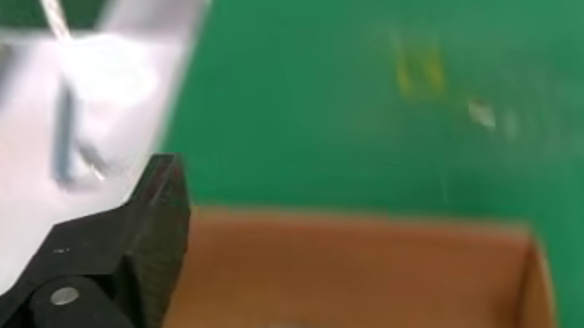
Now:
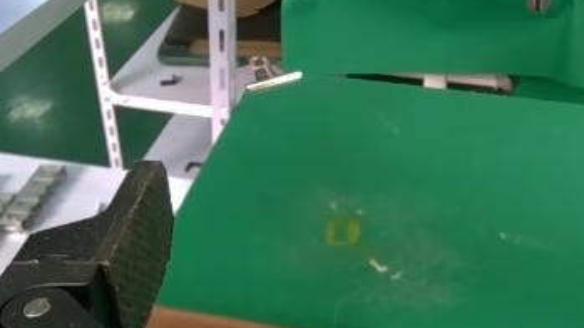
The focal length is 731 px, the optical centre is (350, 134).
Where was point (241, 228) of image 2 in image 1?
[279, 86]
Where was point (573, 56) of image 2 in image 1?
out of view
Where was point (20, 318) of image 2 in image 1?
on the gripper
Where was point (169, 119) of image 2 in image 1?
out of view
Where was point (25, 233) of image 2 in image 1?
out of view
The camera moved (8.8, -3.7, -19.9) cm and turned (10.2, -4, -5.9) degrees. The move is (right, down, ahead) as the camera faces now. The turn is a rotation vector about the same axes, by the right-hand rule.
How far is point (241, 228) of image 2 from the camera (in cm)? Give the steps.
Match in image 1: (279, 86)
Lens distortion: small
Without the rotation = (279, 86) rotated by (-10.2, 4, 5.9) degrees = (329, 212)
Parallax in x = 329 − 241 = 88 px
Pixels from centre = 329 − 350 = -21 px
Depth = (focal length × move right − pixels from centre × move ahead) / parallax = (731 × 8.8 − (-21) × (-19.9)) / 88 = (6432.8 − 417.9) / 88 = 6014.9 / 88 = 68.4 cm
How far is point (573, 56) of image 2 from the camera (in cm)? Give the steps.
Match in image 1: out of view, so can't triangulate
Depth ≈ 136.7 cm
